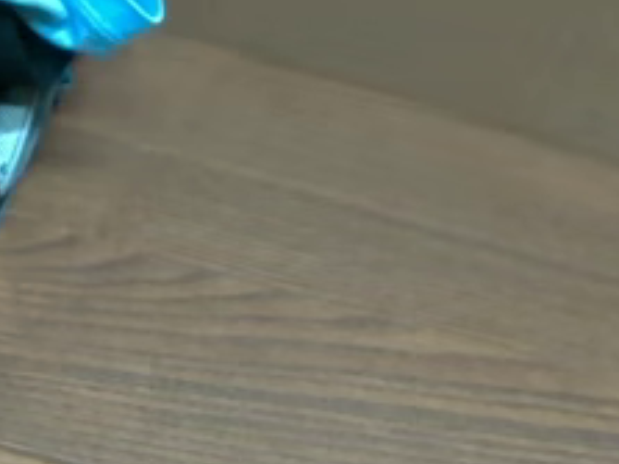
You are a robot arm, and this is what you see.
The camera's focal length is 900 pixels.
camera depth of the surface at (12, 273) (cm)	35.9
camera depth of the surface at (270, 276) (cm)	41.8
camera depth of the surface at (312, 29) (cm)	60.1
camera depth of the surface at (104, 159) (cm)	44.9
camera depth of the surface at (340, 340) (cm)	39.7
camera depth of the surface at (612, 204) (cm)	60.3
